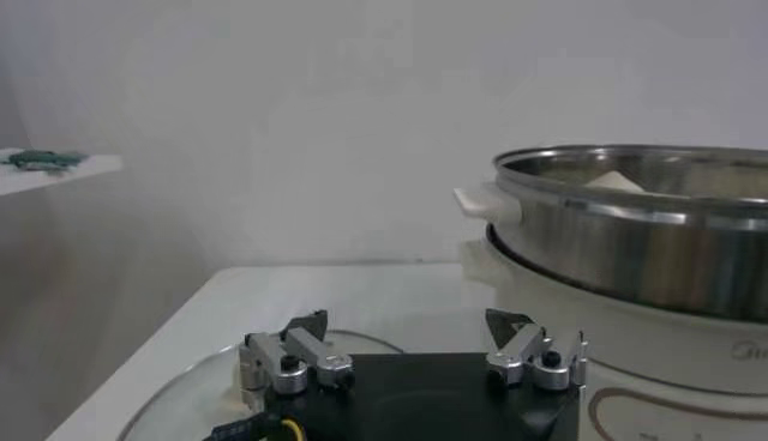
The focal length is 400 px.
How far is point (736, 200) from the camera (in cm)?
21.5
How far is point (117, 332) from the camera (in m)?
0.765
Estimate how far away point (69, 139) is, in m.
0.654
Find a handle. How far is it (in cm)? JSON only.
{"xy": [486, 203], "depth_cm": 32.7}
